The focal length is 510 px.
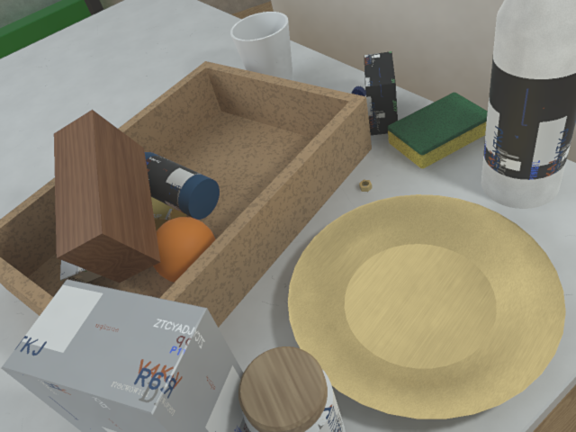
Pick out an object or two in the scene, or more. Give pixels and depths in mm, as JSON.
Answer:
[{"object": "sponge", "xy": [438, 130], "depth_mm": 579}, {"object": "bottle", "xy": [181, 187], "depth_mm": 509}, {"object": "plate", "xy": [427, 306], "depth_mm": 452}, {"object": "box", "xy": [381, 92], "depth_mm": 593}]

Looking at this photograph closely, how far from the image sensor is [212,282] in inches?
17.95

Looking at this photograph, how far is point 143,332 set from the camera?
286 millimetres

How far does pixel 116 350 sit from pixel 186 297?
0.502 feet

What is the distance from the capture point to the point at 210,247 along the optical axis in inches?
17.96

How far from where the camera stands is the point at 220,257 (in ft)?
1.49

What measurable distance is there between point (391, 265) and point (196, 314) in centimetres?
25.4

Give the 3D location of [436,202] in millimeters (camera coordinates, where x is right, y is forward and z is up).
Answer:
(150, 511, 14)

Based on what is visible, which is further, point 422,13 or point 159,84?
point 422,13

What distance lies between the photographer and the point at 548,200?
1.662ft

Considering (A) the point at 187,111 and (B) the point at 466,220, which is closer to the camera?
(B) the point at 466,220

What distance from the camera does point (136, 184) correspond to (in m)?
0.50

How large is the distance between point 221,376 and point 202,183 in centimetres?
23.9

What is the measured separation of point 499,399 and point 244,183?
372mm

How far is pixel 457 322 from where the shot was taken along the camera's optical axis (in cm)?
43.5

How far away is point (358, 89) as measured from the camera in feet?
2.24

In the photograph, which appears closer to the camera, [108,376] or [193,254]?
[108,376]

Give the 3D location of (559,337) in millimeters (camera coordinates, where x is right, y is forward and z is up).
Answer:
(208, 387, -93)
